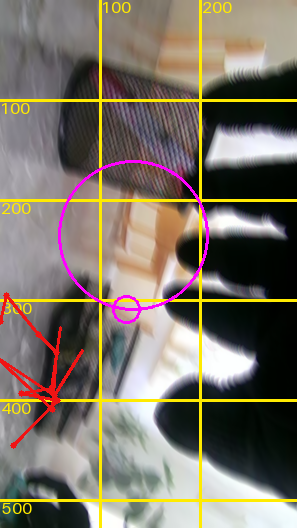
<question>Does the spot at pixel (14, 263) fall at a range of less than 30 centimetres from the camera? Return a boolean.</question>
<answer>true</answer>
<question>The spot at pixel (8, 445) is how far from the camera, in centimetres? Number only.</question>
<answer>35.2</answer>
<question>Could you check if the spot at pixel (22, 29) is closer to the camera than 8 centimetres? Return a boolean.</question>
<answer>false</answer>
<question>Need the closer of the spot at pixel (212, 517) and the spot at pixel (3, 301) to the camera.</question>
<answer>spot at pixel (3, 301)</answer>
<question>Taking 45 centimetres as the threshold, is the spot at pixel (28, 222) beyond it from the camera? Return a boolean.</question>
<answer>false</answer>
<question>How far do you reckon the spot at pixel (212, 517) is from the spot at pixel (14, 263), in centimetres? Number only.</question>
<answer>111.5</answer>
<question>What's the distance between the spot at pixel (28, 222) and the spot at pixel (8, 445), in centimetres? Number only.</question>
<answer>27.1</answer>
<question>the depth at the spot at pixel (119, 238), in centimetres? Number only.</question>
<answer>66.2</answer>
